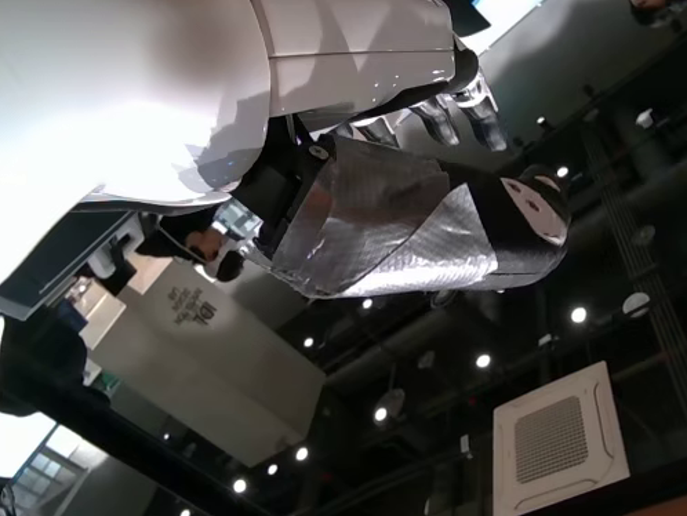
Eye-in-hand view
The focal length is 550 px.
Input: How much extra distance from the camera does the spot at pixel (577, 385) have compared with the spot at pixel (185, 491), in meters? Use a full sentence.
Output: The extra depth of the spot at pixel (577, 385) over the spot at pixel (185, 491) is 2.71m.
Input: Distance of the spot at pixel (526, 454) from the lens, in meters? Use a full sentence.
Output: Relative to the camera, the spot at pixel (526, 454) sits at a depth of 3.47m.
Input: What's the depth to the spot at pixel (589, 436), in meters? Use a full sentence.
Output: Along the camera's viewing axis, the spot at pixel (589, 436) is 3.19m out.
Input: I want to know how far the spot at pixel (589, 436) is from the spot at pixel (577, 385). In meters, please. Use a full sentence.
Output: Measured point to point, the spot at pixel (589, 436) and the spot at pixel (577, 385) are 0.42m apart.
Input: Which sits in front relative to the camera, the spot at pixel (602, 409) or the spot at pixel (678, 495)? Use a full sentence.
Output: Measured from the camera, the closer of the spot at pixel (602, 409) and the spot at pixel (678, 495) is the spot at pixel (678, 495).
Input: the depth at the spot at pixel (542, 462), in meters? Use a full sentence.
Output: The spot at pixel (542, 462) has a depth from the camera of 3.33m.
